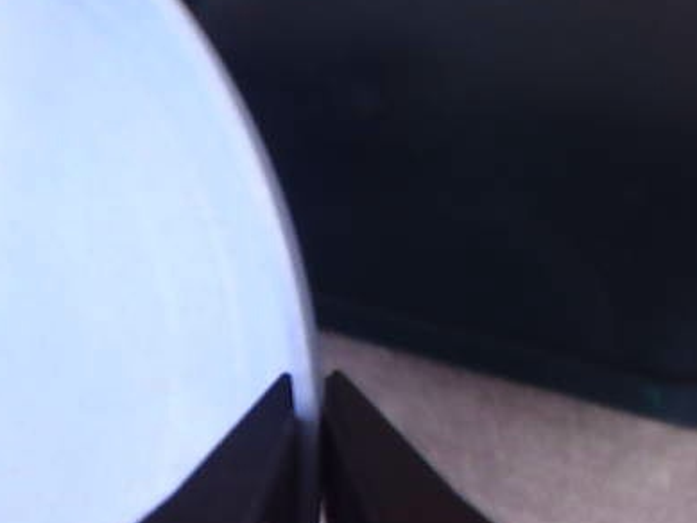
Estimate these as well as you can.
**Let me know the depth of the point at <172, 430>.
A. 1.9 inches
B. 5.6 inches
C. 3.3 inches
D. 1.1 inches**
B

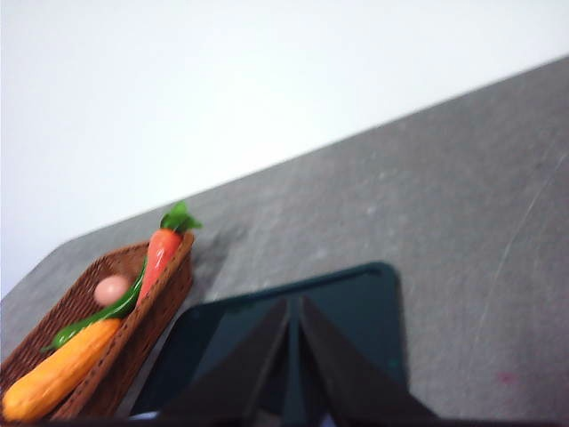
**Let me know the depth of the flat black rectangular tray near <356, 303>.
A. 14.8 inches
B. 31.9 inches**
A

